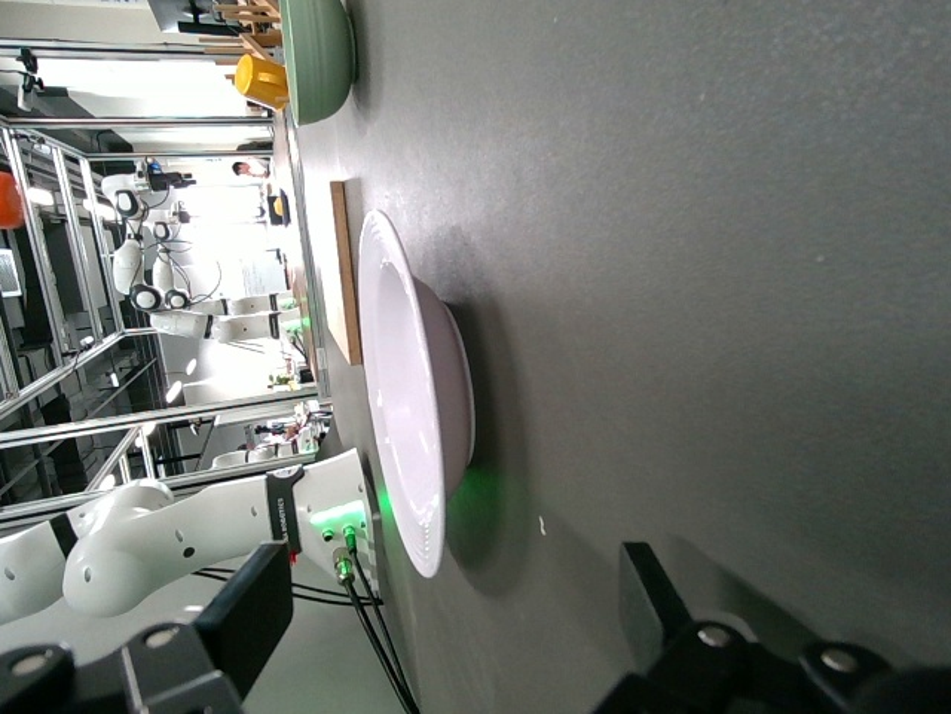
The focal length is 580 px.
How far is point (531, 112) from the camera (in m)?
0.206
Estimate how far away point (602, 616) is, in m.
0.205
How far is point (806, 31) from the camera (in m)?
0.103
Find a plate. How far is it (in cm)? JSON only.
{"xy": [413, 424], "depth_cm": 39.6}
